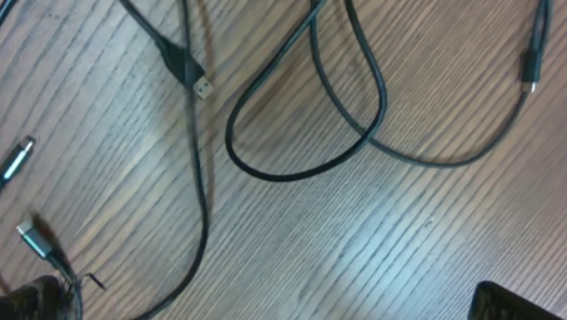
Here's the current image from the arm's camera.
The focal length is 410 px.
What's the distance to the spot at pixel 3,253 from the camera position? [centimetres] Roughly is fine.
28 cm.
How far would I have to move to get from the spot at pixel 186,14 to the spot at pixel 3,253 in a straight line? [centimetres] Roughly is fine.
21 cm.
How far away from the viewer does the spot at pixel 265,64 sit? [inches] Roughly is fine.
11 in.
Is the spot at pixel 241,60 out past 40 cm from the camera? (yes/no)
No.
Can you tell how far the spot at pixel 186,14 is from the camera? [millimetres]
264 mm.
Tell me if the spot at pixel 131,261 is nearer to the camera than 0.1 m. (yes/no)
No.
